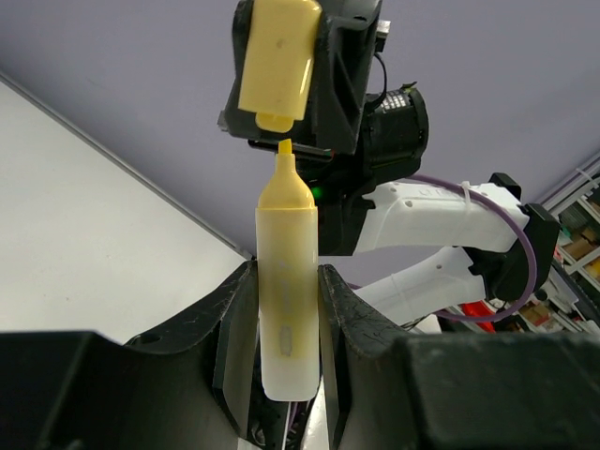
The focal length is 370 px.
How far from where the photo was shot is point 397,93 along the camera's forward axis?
295 millimetres

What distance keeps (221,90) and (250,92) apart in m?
0.572

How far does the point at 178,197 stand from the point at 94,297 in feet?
1.094

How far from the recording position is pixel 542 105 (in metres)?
0.617

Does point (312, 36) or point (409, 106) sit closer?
point (312, 36)

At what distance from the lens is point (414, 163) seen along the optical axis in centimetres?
31.4

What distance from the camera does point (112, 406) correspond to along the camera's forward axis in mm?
43

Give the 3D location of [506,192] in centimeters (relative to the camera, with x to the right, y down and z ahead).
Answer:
(21.7, -4.0, 38.7)

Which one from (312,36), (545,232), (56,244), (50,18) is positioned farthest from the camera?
(50,18)

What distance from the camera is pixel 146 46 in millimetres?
627

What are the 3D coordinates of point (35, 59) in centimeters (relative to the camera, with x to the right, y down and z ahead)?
(-48.1, -30.7, 65.2)

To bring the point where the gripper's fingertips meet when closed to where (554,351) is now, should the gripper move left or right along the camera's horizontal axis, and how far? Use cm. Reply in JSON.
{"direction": "right", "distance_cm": 2.9}

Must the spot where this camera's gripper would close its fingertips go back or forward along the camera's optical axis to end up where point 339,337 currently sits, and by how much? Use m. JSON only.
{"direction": "back", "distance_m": 0.075}

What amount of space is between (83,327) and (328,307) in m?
0.418

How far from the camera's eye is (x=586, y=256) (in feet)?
9.928

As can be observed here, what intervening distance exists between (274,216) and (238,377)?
0.193 feet

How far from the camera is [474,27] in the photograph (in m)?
0.574

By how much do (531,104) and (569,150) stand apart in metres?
0.116

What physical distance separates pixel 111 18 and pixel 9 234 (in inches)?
15.99

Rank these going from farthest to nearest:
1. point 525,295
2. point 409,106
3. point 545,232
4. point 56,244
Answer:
1. point 56,244
2. point 525,295
3. point 545,232
4. point 409,106

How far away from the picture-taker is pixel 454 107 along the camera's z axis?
62.9 centimetres

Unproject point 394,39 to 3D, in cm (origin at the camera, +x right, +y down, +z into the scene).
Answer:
(14.9, -30.9, 59.1)

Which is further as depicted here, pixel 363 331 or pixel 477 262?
pixel 477 262

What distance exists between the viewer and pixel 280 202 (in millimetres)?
138

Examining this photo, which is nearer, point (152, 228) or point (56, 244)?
point (56, 244)

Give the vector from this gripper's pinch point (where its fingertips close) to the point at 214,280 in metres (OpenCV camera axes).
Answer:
(-0.143, 0.069, 0.468)

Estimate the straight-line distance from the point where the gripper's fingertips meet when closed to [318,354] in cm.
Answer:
3.9
